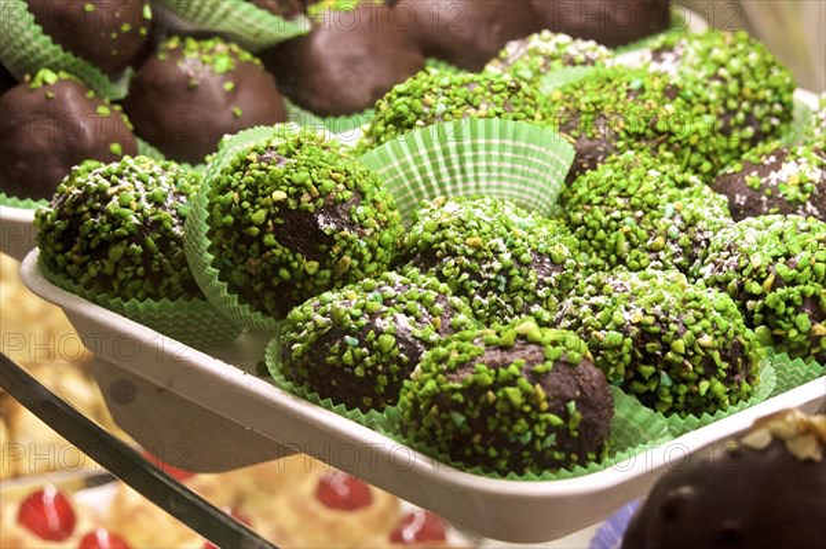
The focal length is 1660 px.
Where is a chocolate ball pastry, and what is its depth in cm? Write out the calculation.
Pixel: (508, 402)
Endpoints: (401, 396), (613, 405)
Apparent size = √((613 − 401)² + (405 − 396)²) = 212 px
True size ≈ 4.7 cm
Depth = focal length × true size / apparent size = 1660 × 4.7 / 212 = 36.8 cm
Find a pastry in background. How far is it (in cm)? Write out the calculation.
Pixel: (200, 97)
Endpoints: (124, 108), (276, 85)
Apparent size = √((276 − 124)² + (108 − 85)²) = 154 px
True size ≈ 5.0 cm
Depth = focal length × true size / apparent size = 1660 × 5.0 / 154 = 53.9 cm
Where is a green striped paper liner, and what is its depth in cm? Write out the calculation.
Pixel: (622, 440)
Endpoints: (380, 432), (672, 435)
Apparent size = √((672 − 380)² + (435 − 432)²) = 292 px
True size ≈ 6.9 cm
Depth = focal length × true size / apparent size = 1660 × 6.9 / 292 = 39.2 cm
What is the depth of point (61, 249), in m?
0.443
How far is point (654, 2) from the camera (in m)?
0.612
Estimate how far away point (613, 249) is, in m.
0.439
